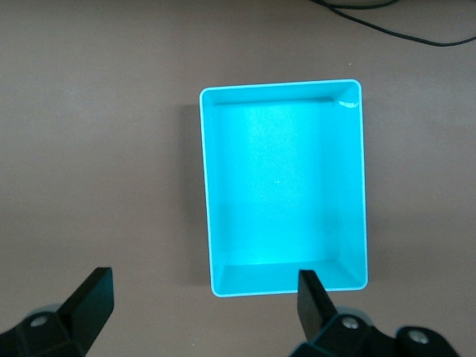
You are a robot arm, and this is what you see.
**Question:** What lateral offset separates the bin seen at [284, 192] from the gripper's fingertips? No need to be exact. Use a full sentence.
**Answer:** In the left-right direction, the bin seen at [284, 192] is displaced from the claw by 0.11 m right.

**Question:** how far in front of the tool tip is the bin seen at [284, 192], along the approach
No need to be exact. Use a full sentence.
**Answer:** The bin seen at [284, 192] lies ahead of the gripper tips, along the gripper axis, by 0.40 m.

